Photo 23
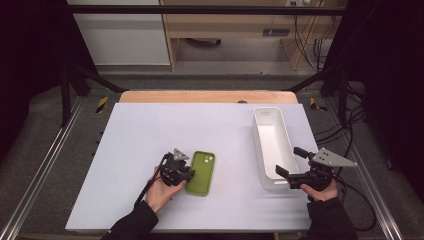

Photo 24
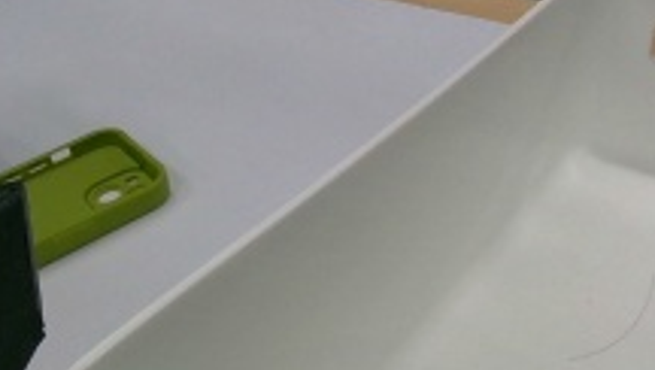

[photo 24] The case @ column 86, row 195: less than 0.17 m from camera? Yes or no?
no

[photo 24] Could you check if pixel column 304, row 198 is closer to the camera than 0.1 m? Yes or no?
no

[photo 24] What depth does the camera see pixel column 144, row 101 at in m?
0.417 m

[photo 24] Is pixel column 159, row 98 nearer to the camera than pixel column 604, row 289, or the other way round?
pixel column 604, row 289

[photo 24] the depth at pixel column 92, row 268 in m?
0.291 m

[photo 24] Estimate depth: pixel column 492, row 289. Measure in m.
0.258 m

